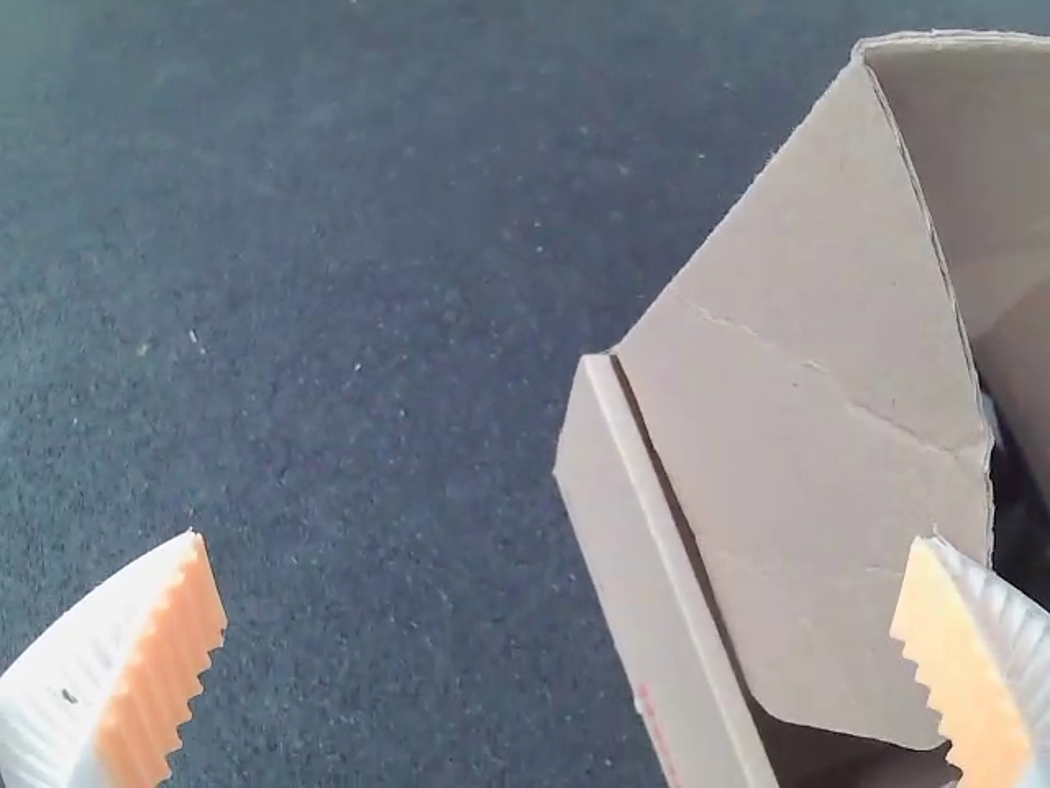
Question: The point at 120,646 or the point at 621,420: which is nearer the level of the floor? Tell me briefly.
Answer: It's the point at 621,420.

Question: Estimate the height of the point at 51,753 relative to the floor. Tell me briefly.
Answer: Its height is 18.0 cm.

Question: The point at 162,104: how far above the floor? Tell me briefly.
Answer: It's 0.0 cm up.

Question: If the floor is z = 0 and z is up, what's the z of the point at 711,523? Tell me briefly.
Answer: Its height is 9.4 cm.

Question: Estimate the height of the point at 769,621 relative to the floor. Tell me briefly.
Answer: Its height is 9.5 cm.

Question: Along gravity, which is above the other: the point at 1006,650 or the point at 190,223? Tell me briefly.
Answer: It's the point at 1006,650.

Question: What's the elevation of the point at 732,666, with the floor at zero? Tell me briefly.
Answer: Its height is 7.9 cm.

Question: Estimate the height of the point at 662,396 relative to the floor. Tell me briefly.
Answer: It's 9.8 cm up.

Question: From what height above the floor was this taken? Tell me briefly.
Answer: It's 27.0 cm up.

